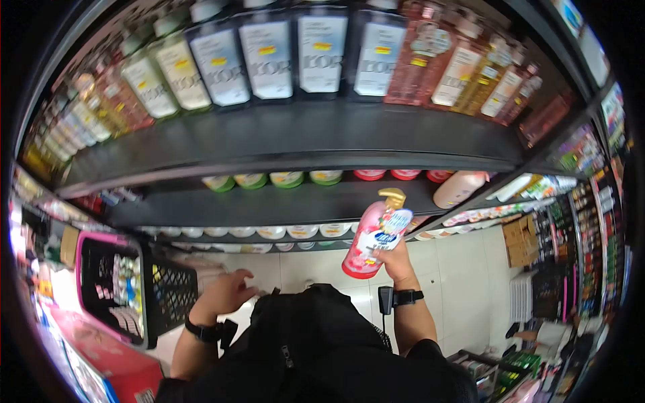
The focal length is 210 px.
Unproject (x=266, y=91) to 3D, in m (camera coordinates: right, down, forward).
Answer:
(-0.088, -0.165, 0.283)

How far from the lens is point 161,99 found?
244 millimetres

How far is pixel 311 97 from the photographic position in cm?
31.5

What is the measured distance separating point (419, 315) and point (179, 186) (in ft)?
2.539

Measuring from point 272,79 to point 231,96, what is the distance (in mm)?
73

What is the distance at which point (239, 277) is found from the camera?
0.376 m

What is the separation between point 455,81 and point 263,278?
1336mm

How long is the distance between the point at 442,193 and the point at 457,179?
86 mm

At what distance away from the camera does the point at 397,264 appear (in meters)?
0.423

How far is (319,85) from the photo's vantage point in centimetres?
28.7

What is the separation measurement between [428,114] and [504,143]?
25.1 centimetres

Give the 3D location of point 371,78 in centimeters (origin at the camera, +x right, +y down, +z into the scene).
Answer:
(7.4, -18.5, 27.5)

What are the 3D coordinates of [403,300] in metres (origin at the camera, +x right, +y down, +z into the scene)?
(0.182, 0.232, 0.403)

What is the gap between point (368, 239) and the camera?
425mm

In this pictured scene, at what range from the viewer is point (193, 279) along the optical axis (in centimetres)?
74.8

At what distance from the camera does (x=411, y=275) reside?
425 millimetres

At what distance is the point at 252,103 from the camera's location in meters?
0.305
